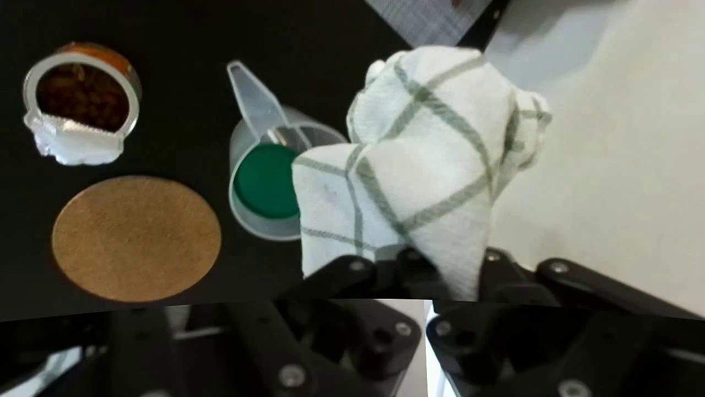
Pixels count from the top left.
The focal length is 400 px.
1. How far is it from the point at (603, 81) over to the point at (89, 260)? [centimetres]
Around 63.8 cm, point to point.
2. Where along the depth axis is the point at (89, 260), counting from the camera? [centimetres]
Approximately 49.7 cm.
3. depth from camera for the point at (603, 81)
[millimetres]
Its depth is about 449 mm.
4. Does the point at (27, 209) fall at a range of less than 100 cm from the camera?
yes
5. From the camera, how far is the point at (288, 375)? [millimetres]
It's roughly 75 mm from the lens.
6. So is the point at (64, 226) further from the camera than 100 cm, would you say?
no
